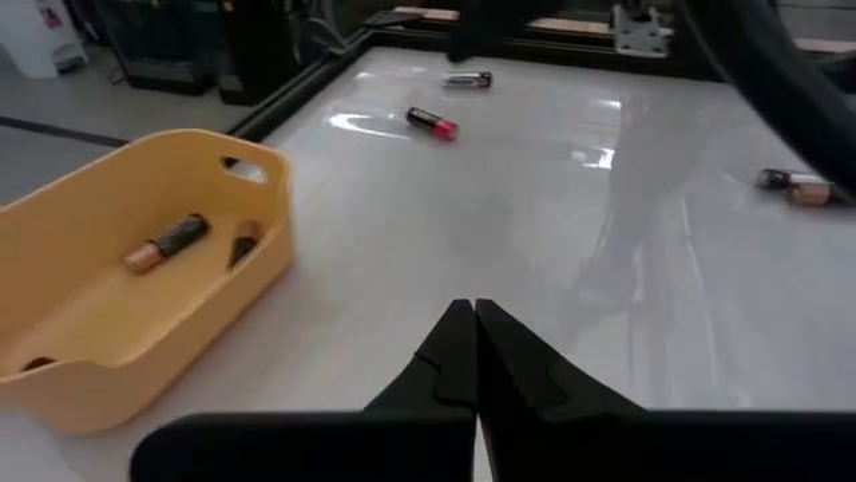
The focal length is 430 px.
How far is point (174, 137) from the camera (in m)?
0.252
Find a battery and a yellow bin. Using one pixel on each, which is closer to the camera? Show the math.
Battery: at (423, 119), depth ≈ 36.6 cm
Yellow bin: at (123, 327), depth ≈ 21.6 cm
Comparison: 21.6 < 36.6
Answer: yellow bin
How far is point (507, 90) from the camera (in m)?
0.428
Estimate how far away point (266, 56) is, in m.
2.136
